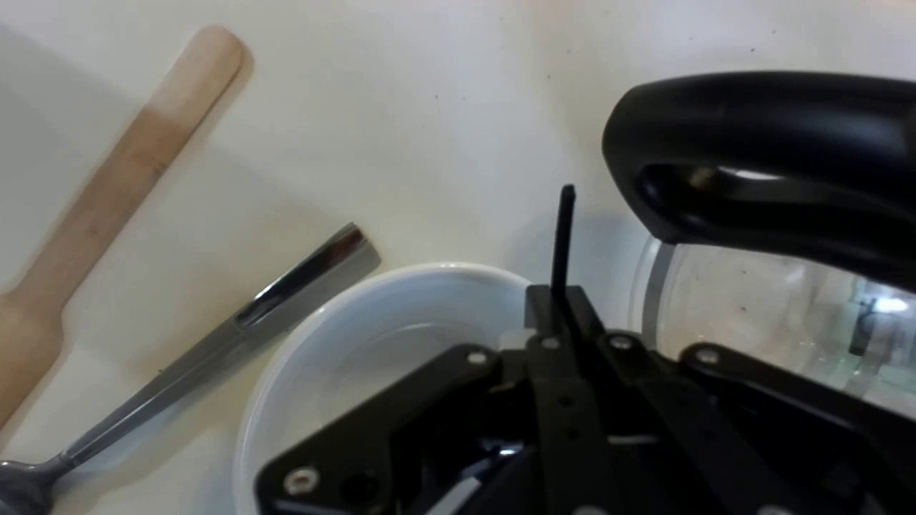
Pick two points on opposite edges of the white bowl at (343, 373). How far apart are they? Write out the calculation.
True size ≈ 11.0 cm
Opposite edges: (234, 447), (496, 268)
Size in pixels = √((496 - 234)² + (447 - 268)²) = 317 px
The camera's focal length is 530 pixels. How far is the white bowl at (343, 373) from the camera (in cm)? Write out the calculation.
Depth = focal length · true size / size in pixels = 530 · 11.0 / 317 = 18.4 cm
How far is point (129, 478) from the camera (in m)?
0.180
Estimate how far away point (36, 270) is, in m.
0.163
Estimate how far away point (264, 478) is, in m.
0.085
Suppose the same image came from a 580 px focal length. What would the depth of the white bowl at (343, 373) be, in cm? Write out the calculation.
Depth = focal length · true size / size in pixels = 580 · 11.0 / 317 = 20.1 cm
